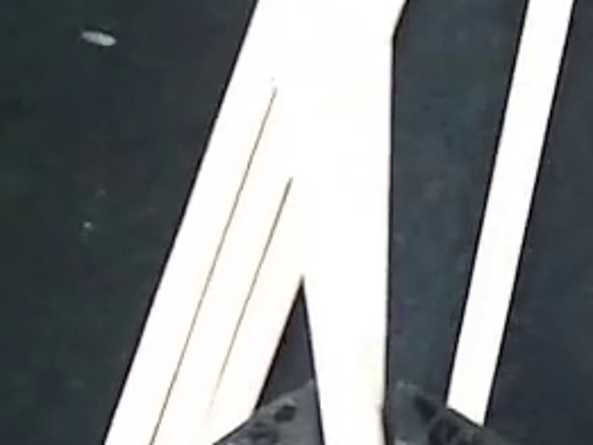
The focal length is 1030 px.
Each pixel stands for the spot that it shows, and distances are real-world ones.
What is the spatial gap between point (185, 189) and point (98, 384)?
0.105 ft

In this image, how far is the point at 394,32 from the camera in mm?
147

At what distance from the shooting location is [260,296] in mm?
152

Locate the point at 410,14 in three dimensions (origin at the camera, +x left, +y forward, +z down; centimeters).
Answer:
(-1.6, 14.6, -2.9)

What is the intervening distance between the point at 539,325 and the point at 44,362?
73 mm

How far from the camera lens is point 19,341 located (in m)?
0.156

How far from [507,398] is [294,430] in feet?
0.136

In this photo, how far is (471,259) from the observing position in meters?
0.149

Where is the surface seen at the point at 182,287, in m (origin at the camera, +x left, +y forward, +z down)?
(0.016, 0.153, 0.010)

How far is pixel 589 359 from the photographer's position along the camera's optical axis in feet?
0.488

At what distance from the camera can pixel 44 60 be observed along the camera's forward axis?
152 millimetres

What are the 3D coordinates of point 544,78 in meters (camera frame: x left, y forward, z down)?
(-0.035, 0.146, -0.021)

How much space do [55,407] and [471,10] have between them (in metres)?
0.084

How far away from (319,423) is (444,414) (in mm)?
16

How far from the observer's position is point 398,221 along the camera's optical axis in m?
0.149

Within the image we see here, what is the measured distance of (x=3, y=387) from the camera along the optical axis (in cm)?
15.7

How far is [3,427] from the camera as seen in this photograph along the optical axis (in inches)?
6.22

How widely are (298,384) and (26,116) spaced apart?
0.055 m
